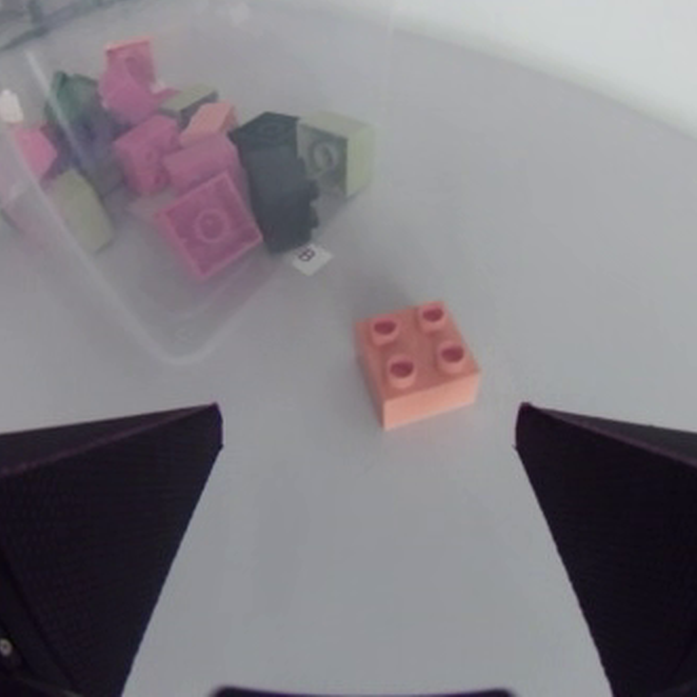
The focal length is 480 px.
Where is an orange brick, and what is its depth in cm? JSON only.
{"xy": [420, 367], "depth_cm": 14.5}
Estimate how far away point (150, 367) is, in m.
0.166
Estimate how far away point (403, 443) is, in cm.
14.7
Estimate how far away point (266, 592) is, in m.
0.115
